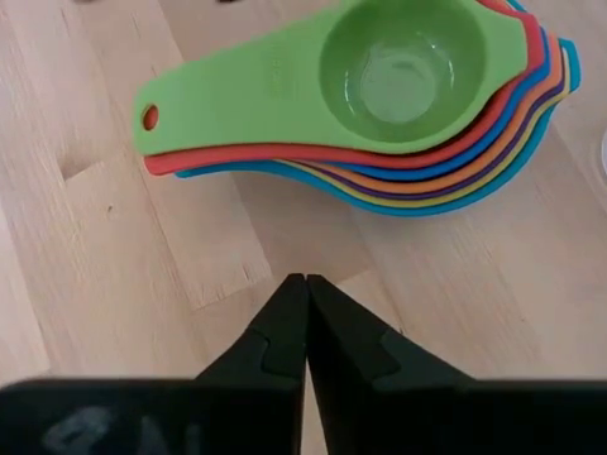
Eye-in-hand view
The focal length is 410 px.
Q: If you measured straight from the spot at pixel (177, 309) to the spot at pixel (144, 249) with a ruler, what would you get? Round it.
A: The vector from the spot at pixel (177, 309) to the spot at pixel (144, 249) has a length of 4 cm.
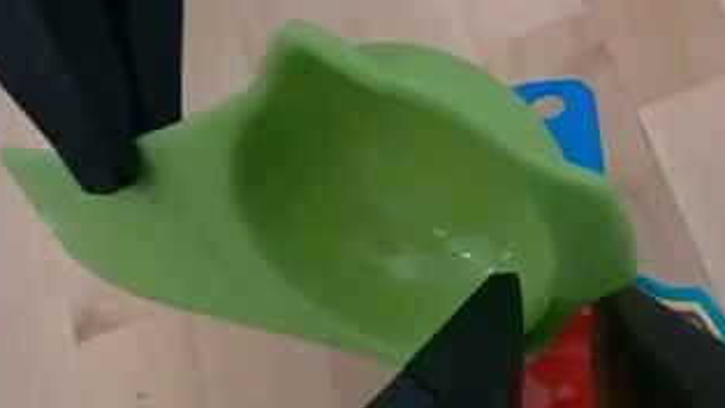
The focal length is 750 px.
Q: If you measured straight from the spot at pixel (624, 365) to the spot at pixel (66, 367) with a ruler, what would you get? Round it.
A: The vector from the spot at pixel (624, 365) to the spot at pixel (66, 367) has a length of 27 cm.
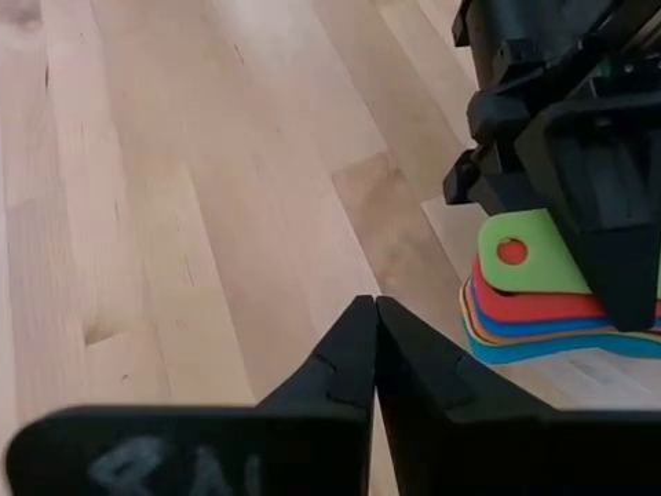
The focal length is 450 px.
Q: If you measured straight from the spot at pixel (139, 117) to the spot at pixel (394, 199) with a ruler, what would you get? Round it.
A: The vector from the spot at pixel (139, 117) to the spot at pixel (394, 199) has a length of 21 cm.
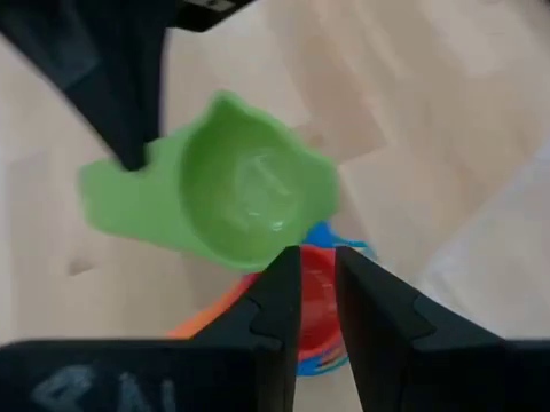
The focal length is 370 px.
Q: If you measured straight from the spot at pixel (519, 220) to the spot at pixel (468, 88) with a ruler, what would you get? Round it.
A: The vector from the spot at pixel (519, 220) to the spot at pixel (468, 88) has a length of 12 cm.
